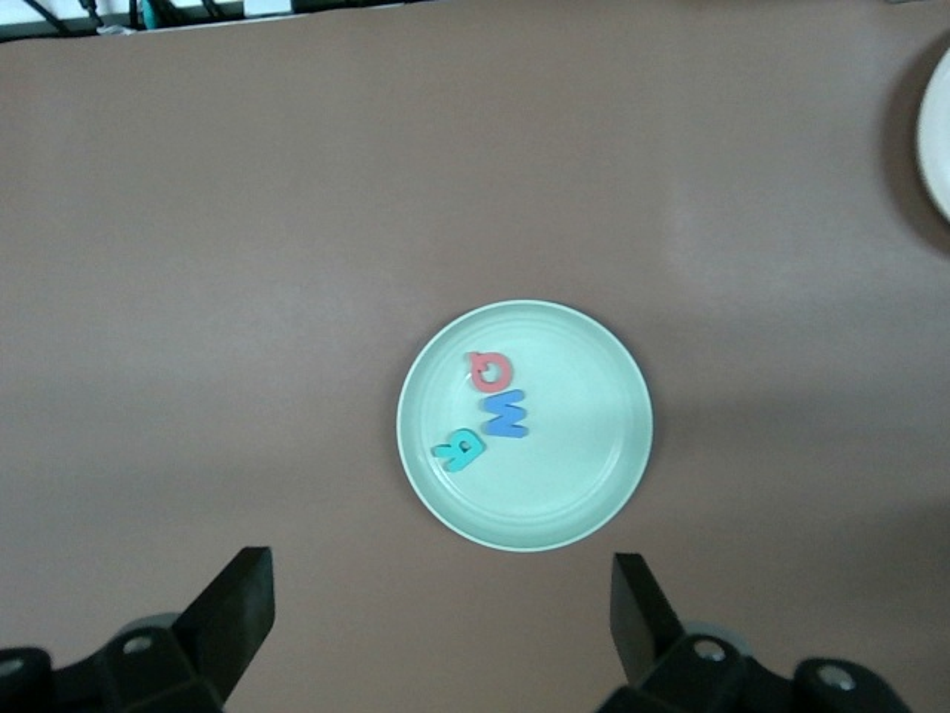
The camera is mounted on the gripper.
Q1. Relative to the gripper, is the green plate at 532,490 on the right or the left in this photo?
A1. right

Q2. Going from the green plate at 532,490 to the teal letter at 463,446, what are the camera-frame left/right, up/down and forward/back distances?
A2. 56 mm left, 37 mm up, 3 mm back

